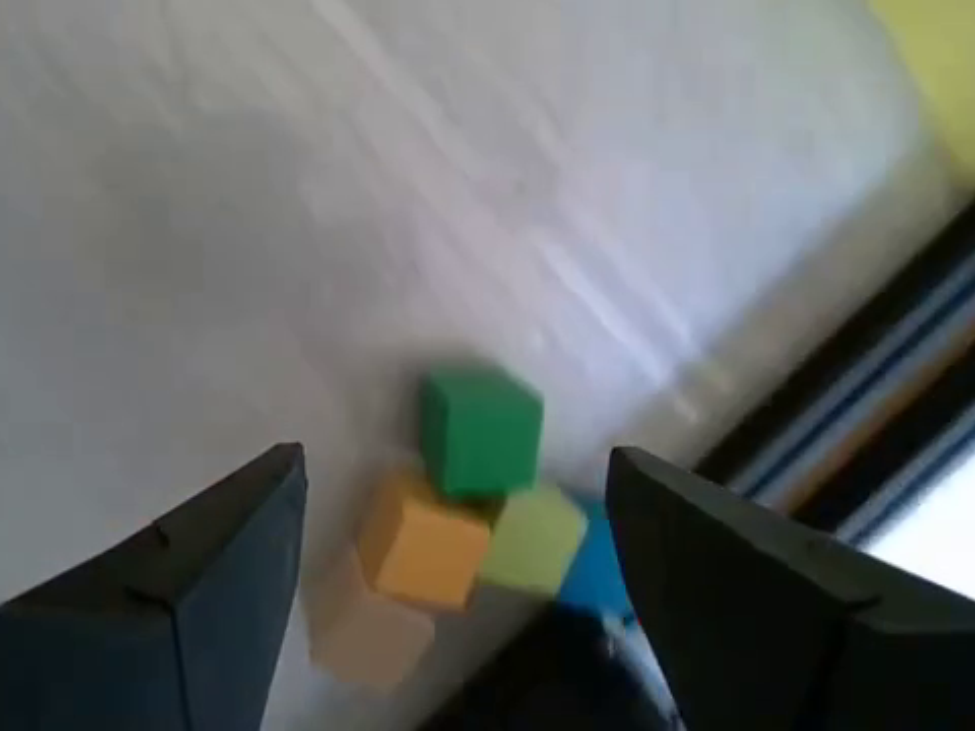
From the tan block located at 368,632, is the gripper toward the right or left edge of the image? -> right
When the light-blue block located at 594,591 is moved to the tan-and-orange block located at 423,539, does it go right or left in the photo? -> left
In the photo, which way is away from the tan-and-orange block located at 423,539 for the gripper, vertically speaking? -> up
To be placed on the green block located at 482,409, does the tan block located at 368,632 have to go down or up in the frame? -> up
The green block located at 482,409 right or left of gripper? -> right
